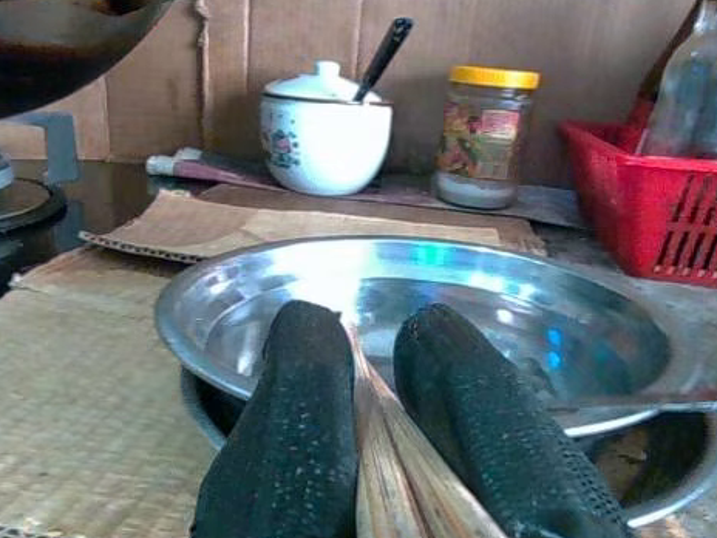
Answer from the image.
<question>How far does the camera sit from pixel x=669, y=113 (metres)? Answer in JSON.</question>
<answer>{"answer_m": 0.413}</answer>
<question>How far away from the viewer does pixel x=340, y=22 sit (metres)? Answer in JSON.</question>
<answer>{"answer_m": 0.584}</answer>
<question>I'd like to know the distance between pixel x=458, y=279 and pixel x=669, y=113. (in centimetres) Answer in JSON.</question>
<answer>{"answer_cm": 25.0}</answer>
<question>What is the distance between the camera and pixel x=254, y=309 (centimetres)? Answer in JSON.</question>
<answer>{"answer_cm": 22.6}</answer>
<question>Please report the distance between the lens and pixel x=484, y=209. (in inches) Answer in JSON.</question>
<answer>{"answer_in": 21.0}</answer>
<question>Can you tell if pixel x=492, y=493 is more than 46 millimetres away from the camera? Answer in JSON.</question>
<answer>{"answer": true}</answer>
